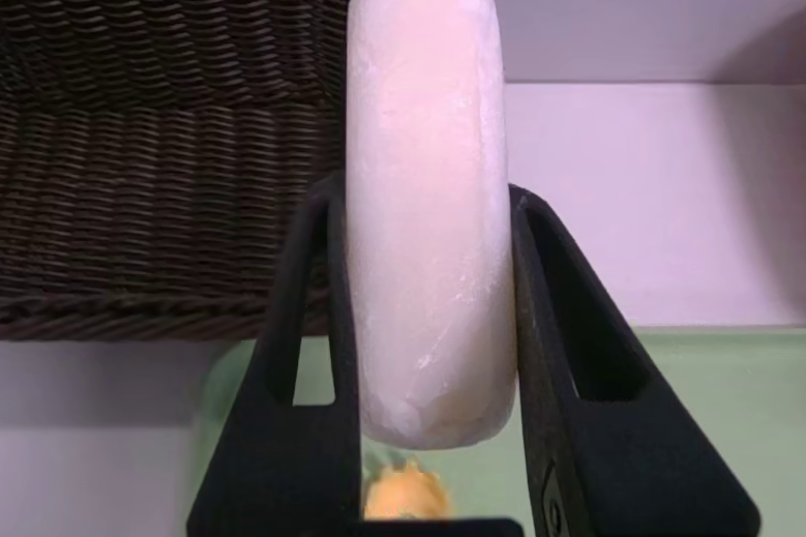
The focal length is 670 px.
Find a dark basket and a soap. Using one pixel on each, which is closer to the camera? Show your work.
Dark basket: pixel (26, 111), depth ≈ 39.3 cm
Soap: pixel (426, 137), depth ≈ 15.3 cm
Depths: 15.3 < 39.3
Closer to the camera: soap
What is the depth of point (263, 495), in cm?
9.5
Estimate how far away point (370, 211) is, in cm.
15.2
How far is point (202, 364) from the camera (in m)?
0.327
